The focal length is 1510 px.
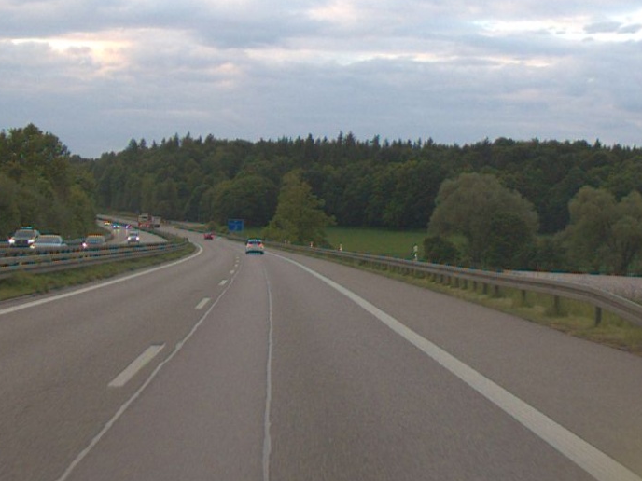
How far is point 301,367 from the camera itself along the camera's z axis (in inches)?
706

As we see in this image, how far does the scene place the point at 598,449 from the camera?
36.5 feet

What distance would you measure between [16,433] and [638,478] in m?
4.87

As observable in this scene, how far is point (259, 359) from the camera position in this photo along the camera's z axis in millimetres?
19001

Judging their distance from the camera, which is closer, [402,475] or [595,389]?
[402,475]

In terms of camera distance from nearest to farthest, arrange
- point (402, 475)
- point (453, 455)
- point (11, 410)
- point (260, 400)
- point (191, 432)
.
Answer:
1. point (402, 475)
2. point (453, 455)
3. point (191, 432)
4. point (11, 410)
5. point (260, 400)

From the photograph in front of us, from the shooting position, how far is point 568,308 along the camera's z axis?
31.1 metres

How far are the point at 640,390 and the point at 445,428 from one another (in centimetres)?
423

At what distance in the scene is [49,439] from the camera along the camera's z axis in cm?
1141

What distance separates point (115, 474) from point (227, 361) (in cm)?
909

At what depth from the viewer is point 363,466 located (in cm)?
1018

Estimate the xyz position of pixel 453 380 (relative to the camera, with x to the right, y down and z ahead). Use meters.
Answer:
(1.45, 1.47, 16.49)

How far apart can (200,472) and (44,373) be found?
24.2 feet

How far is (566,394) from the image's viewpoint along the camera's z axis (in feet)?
49.5

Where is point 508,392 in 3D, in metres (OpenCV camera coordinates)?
(1.89, 1.47, 15.18)

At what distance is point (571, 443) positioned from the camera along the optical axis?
11468 mm

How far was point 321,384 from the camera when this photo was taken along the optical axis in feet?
52.0

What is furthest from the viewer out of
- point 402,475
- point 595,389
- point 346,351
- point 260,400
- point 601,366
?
point 346,351

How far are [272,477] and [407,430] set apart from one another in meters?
2.70

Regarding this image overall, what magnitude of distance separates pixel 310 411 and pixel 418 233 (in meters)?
46.6

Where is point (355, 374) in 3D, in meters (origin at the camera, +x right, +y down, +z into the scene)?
(0.40, 1.46, 17.20)

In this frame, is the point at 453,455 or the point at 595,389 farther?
the point at 595,389
